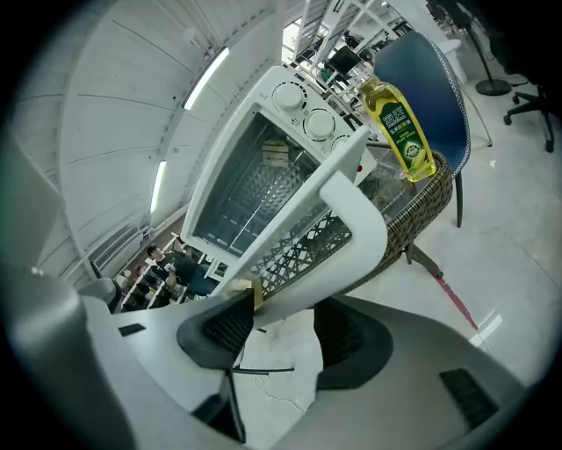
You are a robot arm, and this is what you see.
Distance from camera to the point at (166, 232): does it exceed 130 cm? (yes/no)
yes
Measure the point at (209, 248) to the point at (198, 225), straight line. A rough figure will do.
7 cm
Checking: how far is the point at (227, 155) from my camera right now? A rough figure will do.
21 cm
